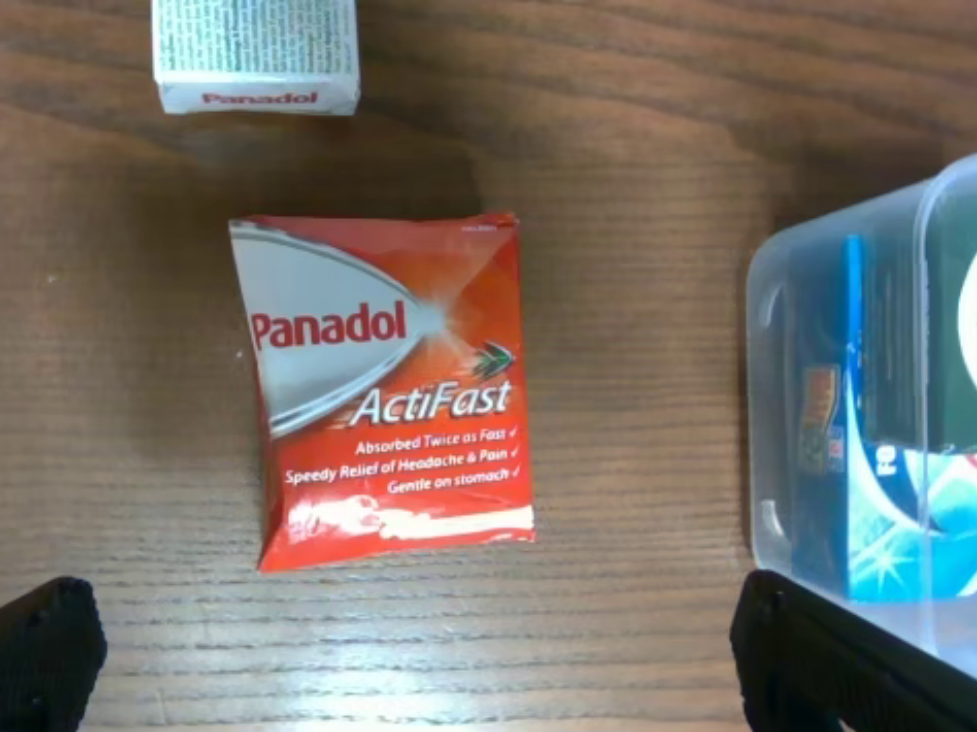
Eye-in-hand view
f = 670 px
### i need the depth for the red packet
15.5 cm.

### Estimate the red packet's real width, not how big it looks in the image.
6.2 cm.

